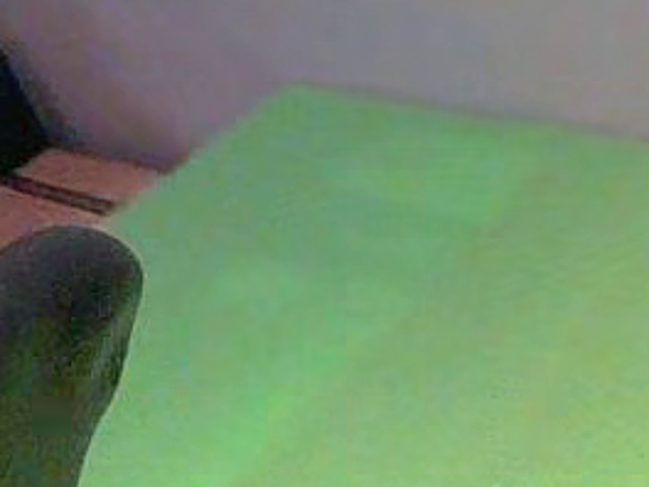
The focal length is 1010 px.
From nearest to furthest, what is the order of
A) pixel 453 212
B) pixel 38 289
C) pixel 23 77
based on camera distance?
pixel 38 289 → pixel 453 212 → pixel 23 77

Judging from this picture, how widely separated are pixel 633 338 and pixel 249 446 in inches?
6.86

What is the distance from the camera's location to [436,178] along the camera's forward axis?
0.569 metres

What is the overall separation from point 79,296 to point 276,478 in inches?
13.93

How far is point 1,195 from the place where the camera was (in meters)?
0.892

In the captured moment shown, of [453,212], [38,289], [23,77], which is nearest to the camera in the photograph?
[38,289]

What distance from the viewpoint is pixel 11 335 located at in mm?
74

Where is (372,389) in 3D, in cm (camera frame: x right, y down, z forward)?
(2.2, 6.6, 45.2)

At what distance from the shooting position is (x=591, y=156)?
1.791ft

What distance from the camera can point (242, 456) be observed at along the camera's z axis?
0.441 m

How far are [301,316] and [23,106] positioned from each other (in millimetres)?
525

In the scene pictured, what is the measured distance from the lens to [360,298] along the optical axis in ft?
1.656

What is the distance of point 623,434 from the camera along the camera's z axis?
1.296ft

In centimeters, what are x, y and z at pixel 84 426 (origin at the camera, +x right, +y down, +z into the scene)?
(-2.1, 1.6, 9.0)

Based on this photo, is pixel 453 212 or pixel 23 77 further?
pixel 23 77

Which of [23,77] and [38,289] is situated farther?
[23,77]

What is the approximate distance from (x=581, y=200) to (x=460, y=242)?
0.067 metres

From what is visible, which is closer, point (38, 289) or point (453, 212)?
point (38, 289)

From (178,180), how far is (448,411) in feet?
0.942

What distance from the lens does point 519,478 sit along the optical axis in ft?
1.286

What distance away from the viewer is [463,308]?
0.478 m

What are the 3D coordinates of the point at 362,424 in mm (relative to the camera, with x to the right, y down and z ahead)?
(17, 79, 437)

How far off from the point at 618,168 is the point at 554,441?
0.188 metres
